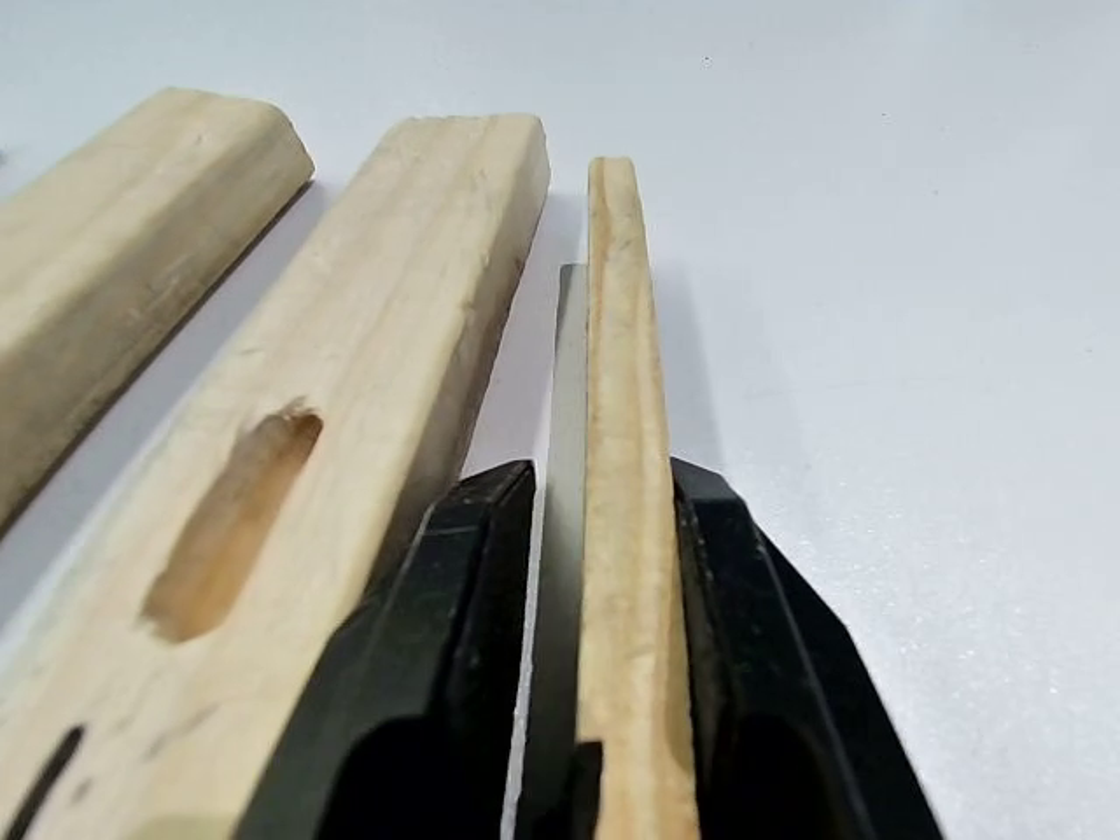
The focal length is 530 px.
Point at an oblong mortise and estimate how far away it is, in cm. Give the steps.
Position in the image: (193, 595)
Edge pixels: (168, 639), (298, 405)
Size in pixels = √((298 - 168)² + (639 - 405)²) = 268 px
Physical size ≈ 3.7 cm
Depth = focal length × physical size / size in pixels = 530 × 3.7 / 268 = 7.3 cm
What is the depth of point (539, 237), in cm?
14.3
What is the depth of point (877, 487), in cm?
9.9
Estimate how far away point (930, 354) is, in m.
0.12
